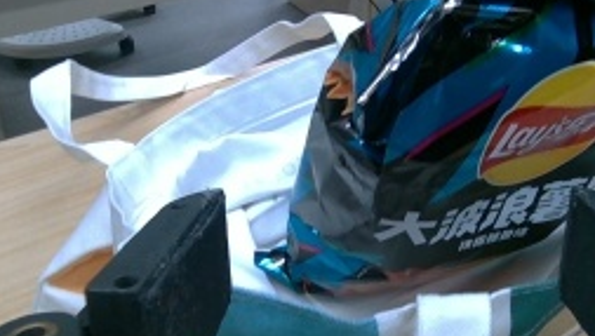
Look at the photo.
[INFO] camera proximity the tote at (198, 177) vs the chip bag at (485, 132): the chip bag
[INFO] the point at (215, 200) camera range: 99 mm
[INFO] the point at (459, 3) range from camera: 139 mm
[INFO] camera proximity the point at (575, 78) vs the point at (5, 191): the point at (575, 78)
